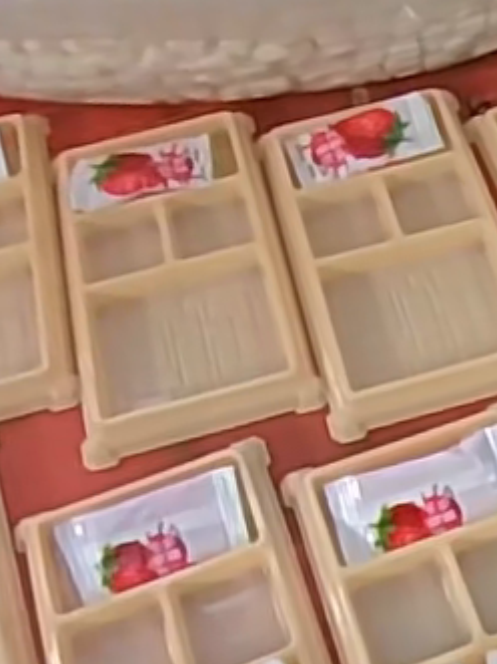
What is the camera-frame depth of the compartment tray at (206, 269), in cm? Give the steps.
Edge pixels: (125, 136), (206, 435)
Actual size parallel to the image plane ~ 11.2 cm
Apparent size = sqrt((206 - 125)**2 + (435 - 136)**2) = 310 px
Focal length ~ 1170 px
Distance from the camera = focal length * actual size / apparent size = 1170 * 11.2 / 310 = 42.3 cm
